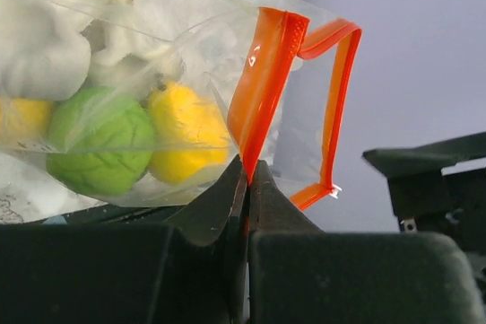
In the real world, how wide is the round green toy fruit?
7 centimetres
